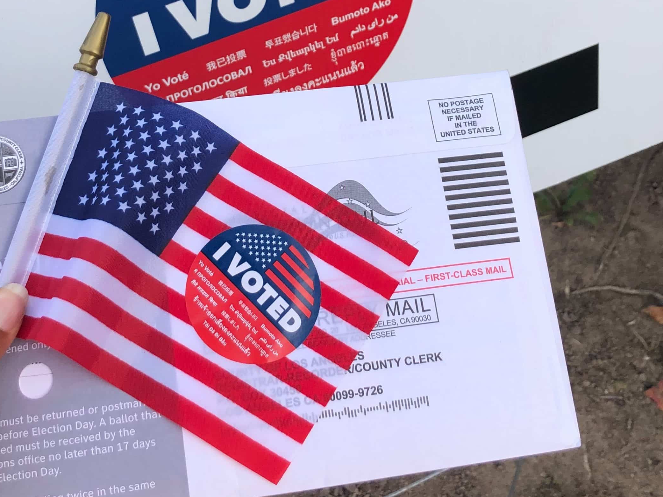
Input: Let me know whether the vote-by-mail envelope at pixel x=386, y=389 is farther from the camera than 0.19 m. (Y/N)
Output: Y.
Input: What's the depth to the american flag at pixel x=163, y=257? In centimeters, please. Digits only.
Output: 43.4
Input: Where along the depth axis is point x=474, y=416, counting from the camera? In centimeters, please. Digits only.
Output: 43.3
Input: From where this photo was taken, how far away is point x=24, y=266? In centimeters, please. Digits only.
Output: 42.5
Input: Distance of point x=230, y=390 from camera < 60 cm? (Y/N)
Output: Y.
